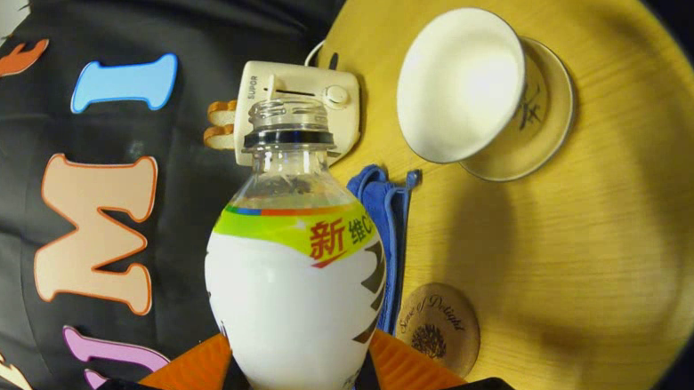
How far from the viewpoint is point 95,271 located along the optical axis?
439mm

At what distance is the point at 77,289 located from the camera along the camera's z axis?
406 millimetres

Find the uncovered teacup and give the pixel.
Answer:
(460, 84)

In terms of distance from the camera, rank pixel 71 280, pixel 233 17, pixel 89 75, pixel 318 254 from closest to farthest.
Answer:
pixel 318 254 < pixel 71 280 < pixel 89 75 < pixel 233 17

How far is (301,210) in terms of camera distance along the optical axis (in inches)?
3.31

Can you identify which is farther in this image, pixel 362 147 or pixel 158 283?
pixel 158 283

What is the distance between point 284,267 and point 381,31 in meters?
0.447

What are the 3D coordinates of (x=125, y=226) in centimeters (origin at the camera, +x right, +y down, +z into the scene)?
(-49.7, 7.7, 50.0)

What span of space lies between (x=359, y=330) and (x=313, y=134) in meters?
0.077

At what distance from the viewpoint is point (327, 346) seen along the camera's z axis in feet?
0.258

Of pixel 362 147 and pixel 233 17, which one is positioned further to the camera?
pixel 233 17

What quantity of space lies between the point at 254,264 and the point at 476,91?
165 mm

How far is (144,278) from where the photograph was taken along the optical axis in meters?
0.496

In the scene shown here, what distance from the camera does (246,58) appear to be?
67.0 cm

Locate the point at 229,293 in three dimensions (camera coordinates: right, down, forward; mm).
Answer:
(-36, 34, 77)

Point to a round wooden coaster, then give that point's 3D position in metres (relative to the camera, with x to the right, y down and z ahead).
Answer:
(438, 325), at (0.073, 0.111, 0.190)

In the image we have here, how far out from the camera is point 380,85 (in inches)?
14.89

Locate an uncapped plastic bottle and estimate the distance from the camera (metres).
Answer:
[296,284], 0.075 metres

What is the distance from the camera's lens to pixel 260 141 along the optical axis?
0.092m
